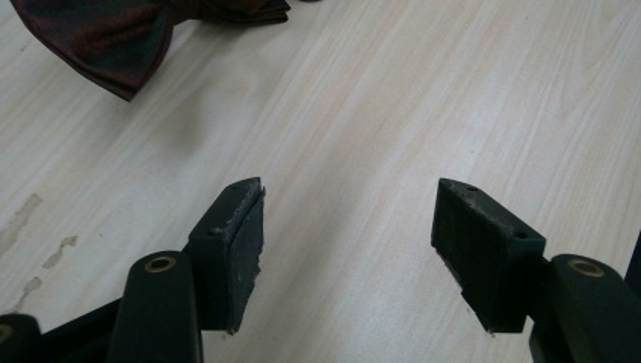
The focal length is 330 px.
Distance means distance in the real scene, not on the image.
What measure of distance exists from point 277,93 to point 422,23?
10.1 centimetres

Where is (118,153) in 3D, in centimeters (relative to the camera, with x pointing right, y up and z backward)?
(-10.2, 1.4, -16.5)

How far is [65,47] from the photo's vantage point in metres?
0.12

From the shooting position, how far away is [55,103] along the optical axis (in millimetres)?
166

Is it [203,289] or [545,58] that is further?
[545,58]

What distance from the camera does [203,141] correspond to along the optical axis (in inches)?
6.74

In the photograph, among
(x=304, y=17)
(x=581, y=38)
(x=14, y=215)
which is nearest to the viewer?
(x=14, y=215)

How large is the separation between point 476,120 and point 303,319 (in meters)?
0.15

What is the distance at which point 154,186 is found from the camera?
16.4 centimetres

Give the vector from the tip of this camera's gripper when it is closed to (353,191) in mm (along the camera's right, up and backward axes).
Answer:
(8, 2, -62)

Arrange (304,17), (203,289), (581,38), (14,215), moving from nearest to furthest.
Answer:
(203,289) → (14,215) → (304,17) → (581,38)

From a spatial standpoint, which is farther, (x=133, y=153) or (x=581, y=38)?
(x=581, y=38)

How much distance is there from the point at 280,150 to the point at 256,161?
0.01 meters

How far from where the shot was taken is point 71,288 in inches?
5.97

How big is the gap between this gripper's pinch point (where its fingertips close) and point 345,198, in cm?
6.1

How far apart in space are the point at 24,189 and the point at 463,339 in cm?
23.0

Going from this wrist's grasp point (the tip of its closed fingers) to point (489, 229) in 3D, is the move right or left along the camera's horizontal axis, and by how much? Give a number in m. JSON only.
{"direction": "right", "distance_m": 0.029}

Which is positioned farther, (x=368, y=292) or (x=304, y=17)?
(x=304, y=17)

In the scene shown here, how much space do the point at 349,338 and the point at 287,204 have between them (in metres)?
0.07

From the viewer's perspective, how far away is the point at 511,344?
17.2cm

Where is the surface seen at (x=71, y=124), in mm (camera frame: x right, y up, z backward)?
(-126, 29, -165)

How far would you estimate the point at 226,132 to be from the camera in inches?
6.83

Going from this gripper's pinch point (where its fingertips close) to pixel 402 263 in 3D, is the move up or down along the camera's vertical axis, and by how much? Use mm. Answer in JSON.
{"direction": "down", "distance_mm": 36}

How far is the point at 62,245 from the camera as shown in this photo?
155 mm

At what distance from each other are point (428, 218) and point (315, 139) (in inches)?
2.95

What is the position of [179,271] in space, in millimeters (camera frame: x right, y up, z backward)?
(-28, -18, -64)

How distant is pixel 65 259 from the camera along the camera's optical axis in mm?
154
